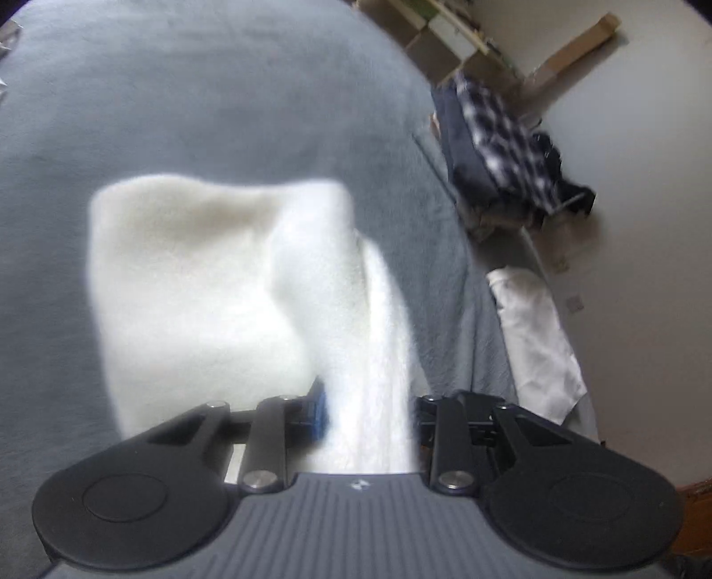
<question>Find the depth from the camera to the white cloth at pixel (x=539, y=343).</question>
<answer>Maybe 0.446 m.</answer>
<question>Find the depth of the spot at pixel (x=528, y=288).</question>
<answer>Maybe 0.537 m.</answer>
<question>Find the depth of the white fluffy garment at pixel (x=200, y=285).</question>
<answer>Maybe 0.216 m.</answer>
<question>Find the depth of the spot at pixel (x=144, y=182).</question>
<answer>Maybe 0.217 m.</answer>
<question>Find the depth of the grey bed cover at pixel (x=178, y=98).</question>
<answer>Maybe 0.289 m.</answer>
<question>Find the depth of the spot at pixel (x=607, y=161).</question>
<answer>Maybe 1.163 m.</answer>
